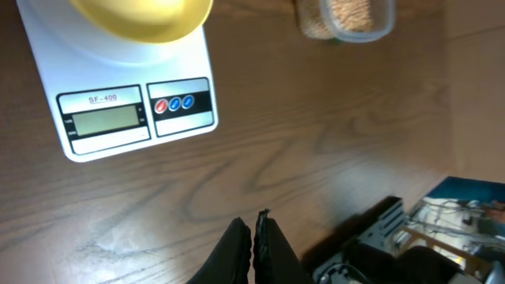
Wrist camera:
<question>Which way should the scale at <129, 89> slide to get farther from the centre of the photo, right or left? Return JSON.</question>
<answer>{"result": "left"}</answer>
<question>If the camera had to face away from the pale yellow bowl at <146, 20>, which way would it rotate, right or left? Return JSON.</question>
<answer>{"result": "right"}</answer>
